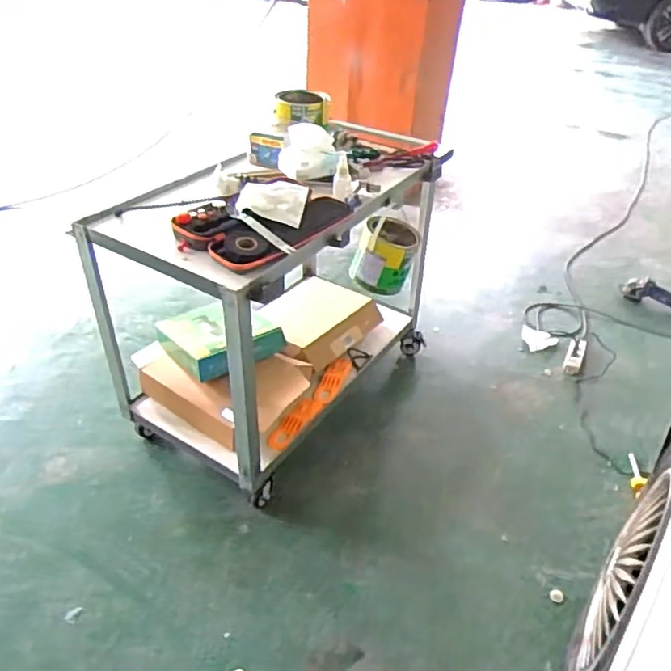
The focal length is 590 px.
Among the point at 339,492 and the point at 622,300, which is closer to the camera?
the point at 339,492

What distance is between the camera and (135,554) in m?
1.497

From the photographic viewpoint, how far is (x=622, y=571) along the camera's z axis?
1.023 m

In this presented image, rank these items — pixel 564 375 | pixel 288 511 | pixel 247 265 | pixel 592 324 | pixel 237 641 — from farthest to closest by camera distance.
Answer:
pixel 592 324, pixel 564 375, pixel 288 511, pixel 237 641, pixel 247 265

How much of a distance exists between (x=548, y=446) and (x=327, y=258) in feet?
3.495

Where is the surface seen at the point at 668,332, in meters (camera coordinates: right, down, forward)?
(1.263, -0.011, 2.229)

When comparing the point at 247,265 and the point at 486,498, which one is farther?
the point at 486,498

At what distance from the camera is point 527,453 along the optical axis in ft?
5.880

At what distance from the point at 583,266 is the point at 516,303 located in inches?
22.24

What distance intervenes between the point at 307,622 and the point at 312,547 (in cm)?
19.7

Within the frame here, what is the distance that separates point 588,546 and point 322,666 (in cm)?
75.2

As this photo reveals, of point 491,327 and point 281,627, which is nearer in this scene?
point 281,627

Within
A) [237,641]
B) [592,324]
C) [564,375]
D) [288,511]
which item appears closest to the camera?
[237,641]

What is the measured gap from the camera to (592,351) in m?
2.143

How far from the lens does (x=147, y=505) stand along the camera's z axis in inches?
62.94

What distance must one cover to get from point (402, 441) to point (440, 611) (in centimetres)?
55.0

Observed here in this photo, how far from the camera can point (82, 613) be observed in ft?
4.401

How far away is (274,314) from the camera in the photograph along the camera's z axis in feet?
6.057

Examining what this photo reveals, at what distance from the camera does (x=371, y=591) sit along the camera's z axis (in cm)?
144.5

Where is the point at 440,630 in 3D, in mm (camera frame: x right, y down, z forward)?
(238, 672, 1335)

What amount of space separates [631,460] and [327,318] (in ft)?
3.393

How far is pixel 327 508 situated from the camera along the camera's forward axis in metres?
1.627

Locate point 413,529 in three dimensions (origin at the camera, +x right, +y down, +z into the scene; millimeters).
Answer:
(209, 521, 1575)
